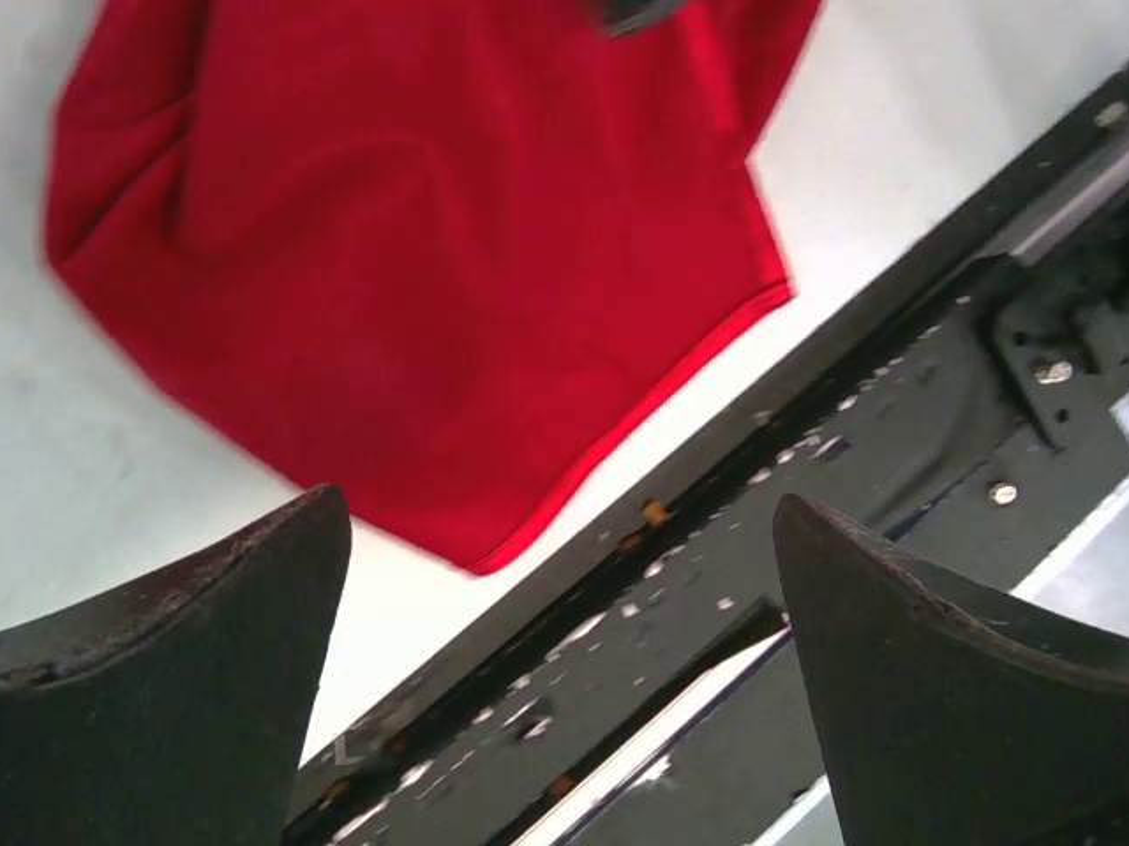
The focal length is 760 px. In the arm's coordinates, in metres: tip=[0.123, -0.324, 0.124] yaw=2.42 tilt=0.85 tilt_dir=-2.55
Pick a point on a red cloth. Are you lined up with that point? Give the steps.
Red cloth: pixel (413, 242)
Spot straight below the gripper: (463, 457)
Offset right in the image ≈ -0.017 m
Offset up in the image ≈ 0.072 m
Image right, in the arm's axes = (cos(yaw), sin(yaw)) = (cos(2.42), sin(2.42)) = (-0.751, 0.661)
Image up, in the arm's axes = (-sin(yaw), cos(yaw)) = (-0.661, -0.751)
Move = offset right · image right + offset up · image up = -0.017 · (-0.751, 0.661) + 0.072 · (-0.661, -0.751) = (-0.035, -0.065) m
Goal = tip + move = (0.123, -0.324) + (-0.035, -0.065) = (0.088, -0.389) m
Length of the move = √((-0.035)² + (-0.065)²) = 0.074 m
Lined up (within 0.02 m)? 0.074 ≥ 0.02, so no
